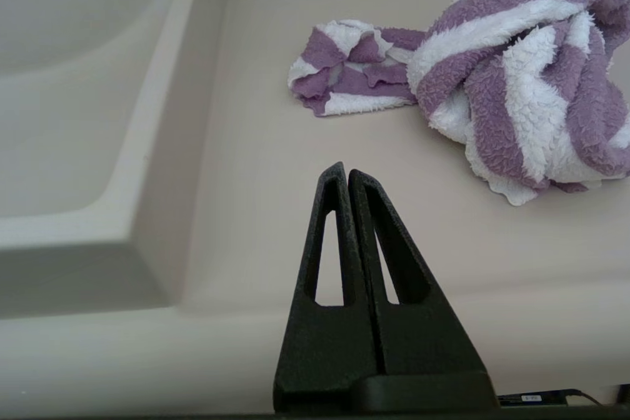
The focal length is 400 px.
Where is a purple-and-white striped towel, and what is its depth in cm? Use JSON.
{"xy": [501, 72], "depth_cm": 20.4}
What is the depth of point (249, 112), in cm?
29.0
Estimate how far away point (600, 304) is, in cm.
18.6
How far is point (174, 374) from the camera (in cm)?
17.8
